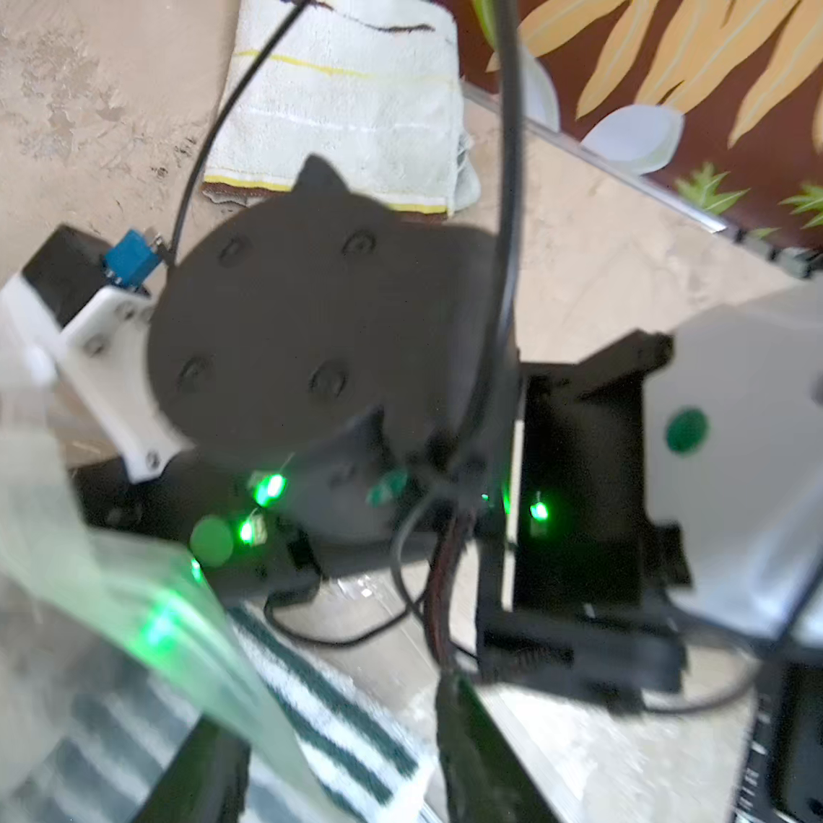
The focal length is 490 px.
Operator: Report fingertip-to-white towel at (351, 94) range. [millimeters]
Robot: 382 mm.
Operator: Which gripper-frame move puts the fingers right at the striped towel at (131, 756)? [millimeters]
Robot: Left 105 mm, down 148 mm, forward 78 mm.
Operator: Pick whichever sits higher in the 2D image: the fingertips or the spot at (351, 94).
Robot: The spot at (351, 94).
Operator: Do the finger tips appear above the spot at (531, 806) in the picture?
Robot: Yes.
